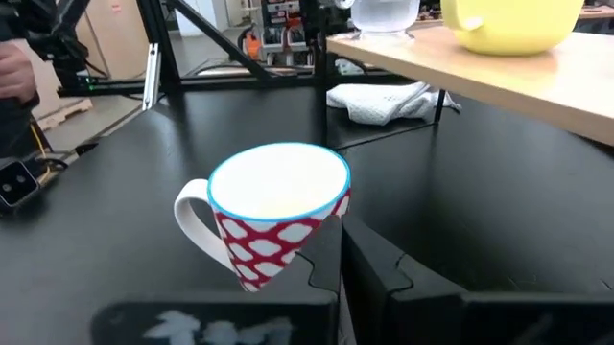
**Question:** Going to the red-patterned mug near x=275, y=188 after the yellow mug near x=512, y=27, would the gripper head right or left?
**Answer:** left

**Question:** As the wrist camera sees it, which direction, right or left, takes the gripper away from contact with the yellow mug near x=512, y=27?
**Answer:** left

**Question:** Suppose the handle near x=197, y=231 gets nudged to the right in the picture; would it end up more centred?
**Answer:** yes

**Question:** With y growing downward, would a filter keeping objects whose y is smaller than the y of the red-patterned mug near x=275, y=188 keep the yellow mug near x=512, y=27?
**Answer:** yes

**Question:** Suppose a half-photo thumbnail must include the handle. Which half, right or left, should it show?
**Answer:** left

